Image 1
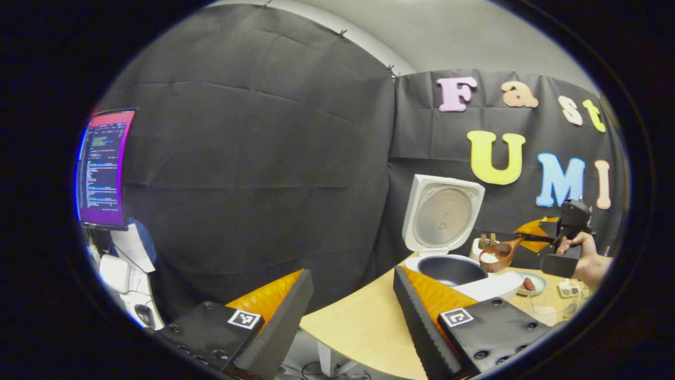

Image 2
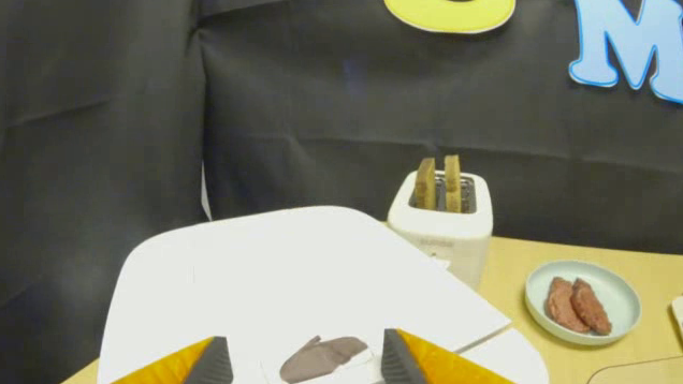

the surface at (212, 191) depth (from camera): 103.2 centimetres
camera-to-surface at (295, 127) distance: 84.0 centimetres
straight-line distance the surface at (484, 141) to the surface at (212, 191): 80.7 centimetres
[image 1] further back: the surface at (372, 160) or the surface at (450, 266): The surface at (372, 160)
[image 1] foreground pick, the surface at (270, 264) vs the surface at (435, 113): The surface at (270, 264)
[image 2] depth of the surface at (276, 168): 90.3 centimetres
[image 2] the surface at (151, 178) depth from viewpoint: 83.4 centimetres
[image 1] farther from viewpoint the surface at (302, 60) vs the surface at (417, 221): The surface at (302, 60)
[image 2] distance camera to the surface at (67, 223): 61.9 centimetres
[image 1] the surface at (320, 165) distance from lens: 88.3 centimetres
